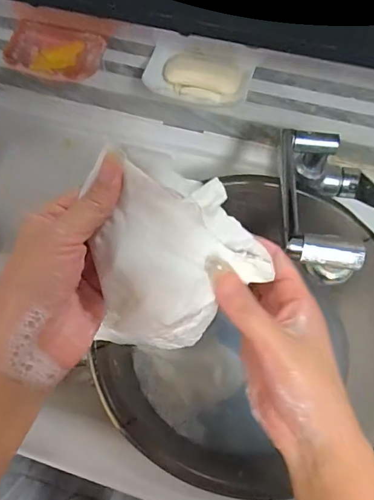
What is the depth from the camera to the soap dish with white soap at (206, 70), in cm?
55.7
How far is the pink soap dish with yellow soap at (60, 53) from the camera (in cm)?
60.1
